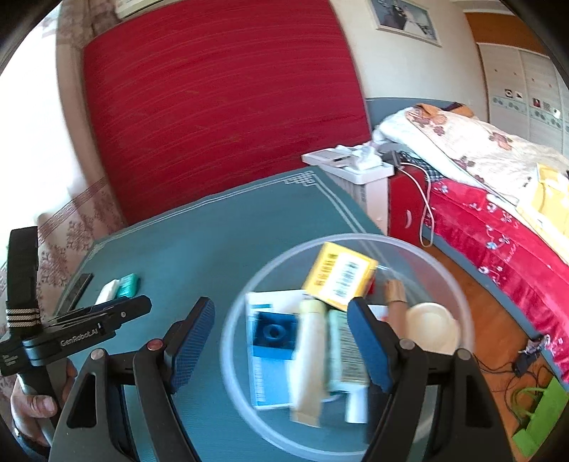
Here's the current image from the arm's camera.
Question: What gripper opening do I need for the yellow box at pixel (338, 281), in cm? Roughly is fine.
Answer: Approximately 5 centimetres.

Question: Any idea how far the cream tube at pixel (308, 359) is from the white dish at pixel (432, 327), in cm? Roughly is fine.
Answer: Looks like 11 centimetres.

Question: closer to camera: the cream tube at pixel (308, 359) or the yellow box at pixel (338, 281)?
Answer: Should be the cream tube.

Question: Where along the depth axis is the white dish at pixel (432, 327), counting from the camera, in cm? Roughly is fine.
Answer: It's roughly 14 centimetres from the lens.

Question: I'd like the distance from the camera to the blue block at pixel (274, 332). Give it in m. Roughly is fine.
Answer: Looks like 0.15 metres.

